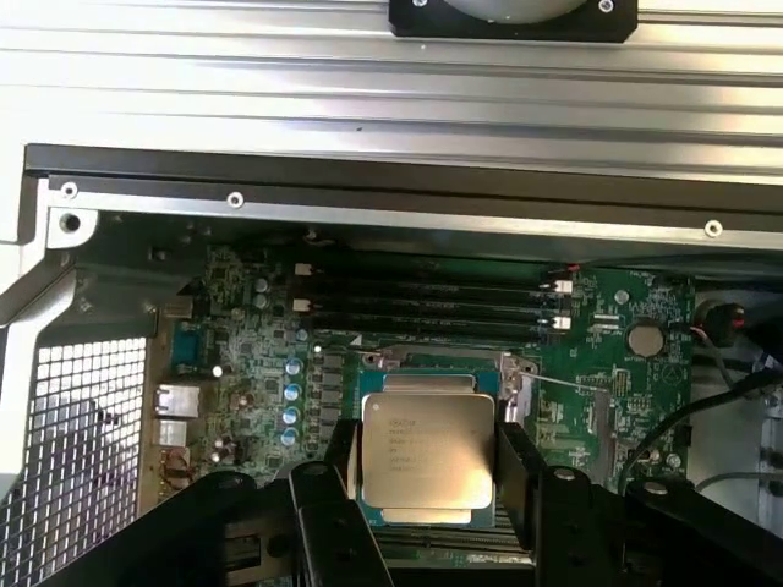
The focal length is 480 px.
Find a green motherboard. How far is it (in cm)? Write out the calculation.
Position in the image: (589, 343)
Opposite edges: (171, 360), (689, 371)
Apparent size = √((689 - 171)² + (371 - 360)²) = 518 px
Actual size ≈ 30.9 cm
Depth = focal length × actual size / apparent size = 480 × 30.9 / 518 = 28.6 cm
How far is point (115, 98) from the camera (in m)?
0.32
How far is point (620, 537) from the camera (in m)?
0.09
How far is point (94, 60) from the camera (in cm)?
31.9
